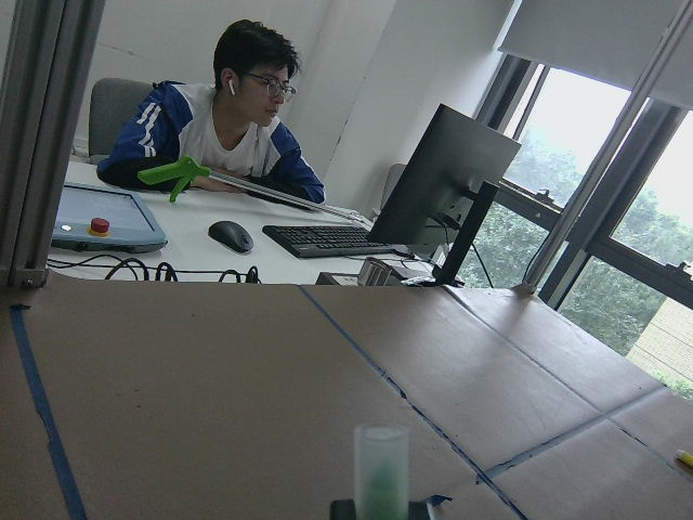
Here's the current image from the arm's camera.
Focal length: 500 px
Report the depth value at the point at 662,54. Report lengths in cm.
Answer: around 113.1 centimetres
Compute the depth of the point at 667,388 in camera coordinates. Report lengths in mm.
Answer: around 1118 millimetres
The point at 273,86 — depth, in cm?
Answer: around 132.5 centimetres
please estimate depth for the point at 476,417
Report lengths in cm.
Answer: around 67.4 centimetres
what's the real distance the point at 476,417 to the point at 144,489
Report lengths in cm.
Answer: around 44.1 centimetres
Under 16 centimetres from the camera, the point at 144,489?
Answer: no
